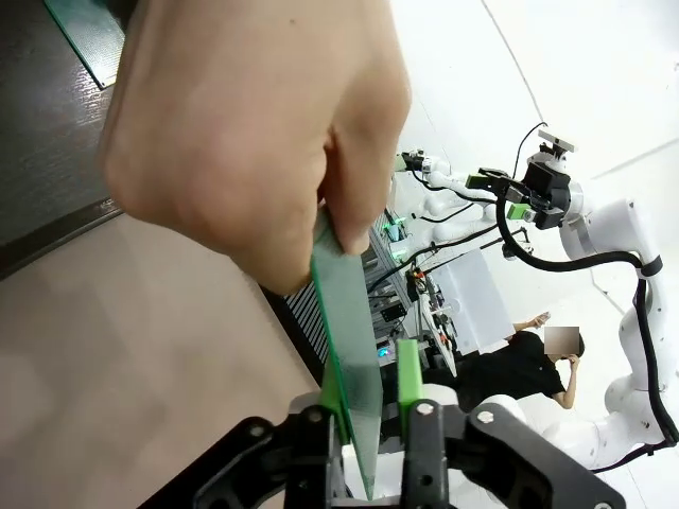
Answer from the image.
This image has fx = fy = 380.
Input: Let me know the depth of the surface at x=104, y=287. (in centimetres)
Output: That's 27.3 centimetres.
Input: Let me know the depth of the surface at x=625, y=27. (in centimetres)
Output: That's 285.6 centimetres.
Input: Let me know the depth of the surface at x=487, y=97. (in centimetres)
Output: That's 362.7 centimetres.
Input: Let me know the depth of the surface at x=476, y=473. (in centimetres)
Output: That's 9.4 centimetres.
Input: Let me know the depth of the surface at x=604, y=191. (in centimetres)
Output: That's 367.7 centimetres.
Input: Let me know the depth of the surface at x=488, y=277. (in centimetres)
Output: That's 245.6 centimetres.
